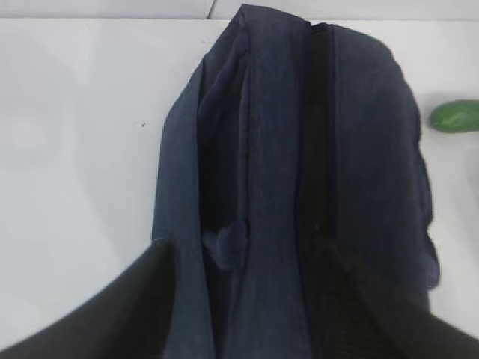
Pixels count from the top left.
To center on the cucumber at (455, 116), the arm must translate right.
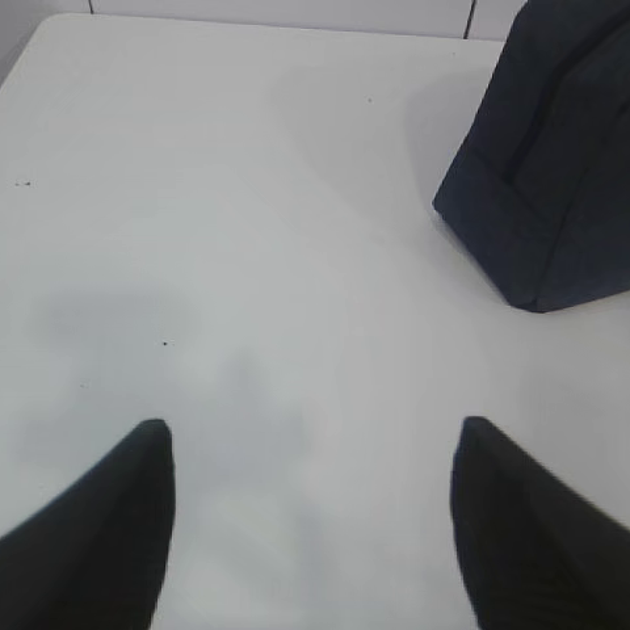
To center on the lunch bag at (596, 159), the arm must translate right.
